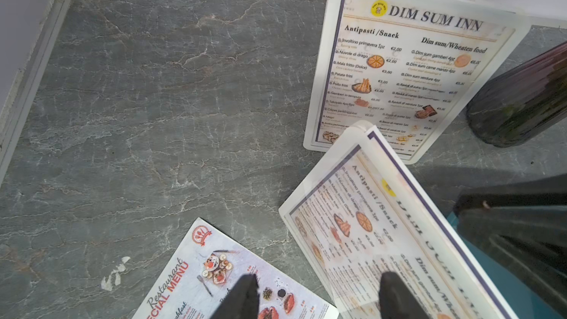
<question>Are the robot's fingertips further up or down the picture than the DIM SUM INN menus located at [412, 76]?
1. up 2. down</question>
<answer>2</answer>
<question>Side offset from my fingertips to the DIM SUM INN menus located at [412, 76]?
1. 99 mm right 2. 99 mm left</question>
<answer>1</answer>
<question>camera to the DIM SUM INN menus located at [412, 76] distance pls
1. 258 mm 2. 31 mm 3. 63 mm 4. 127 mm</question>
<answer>1</answer>
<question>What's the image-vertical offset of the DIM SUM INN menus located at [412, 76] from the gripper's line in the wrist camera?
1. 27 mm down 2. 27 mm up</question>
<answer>2</answer>
